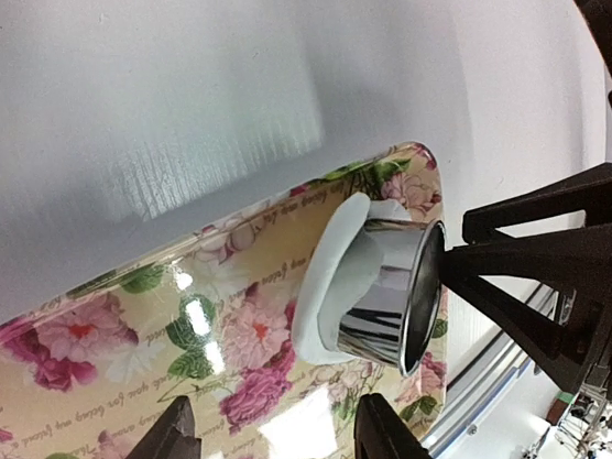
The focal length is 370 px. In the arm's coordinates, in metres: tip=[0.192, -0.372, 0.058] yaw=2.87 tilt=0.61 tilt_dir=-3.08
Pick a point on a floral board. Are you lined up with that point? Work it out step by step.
Floral board: at (50, 399)
Going straight down, the gripper lands at: (208, 331)
Offset right in the picture ≈ -0.065 m
Offset up in the picture ≈ -0.015 m
Picture right, in the arm's axes = (cos(yaw), sin(yaw)) = (cos(2.87), sin(2.87)) = (-0.963, 0.268)
Picture up, in the arm's axes = (-sin(yaw), cos(yaw)) = (-0.268, -0.963)
Move = offset right · picture right + offset up · picture up = -0.065 · (-0.963, 0.268) + (-0.015) · (-0.268, -0.963) = (0.067, -0.003) m
New position = tip + move = (0.192, -0.372) + (0.067, -0.003) = (0.259, -0.375) m
Length of the move = √(0.067² + (-0.003)²) = 0.067 m
Lined up (within 0.02 m)? 0.067 ≥ 0.02, so no
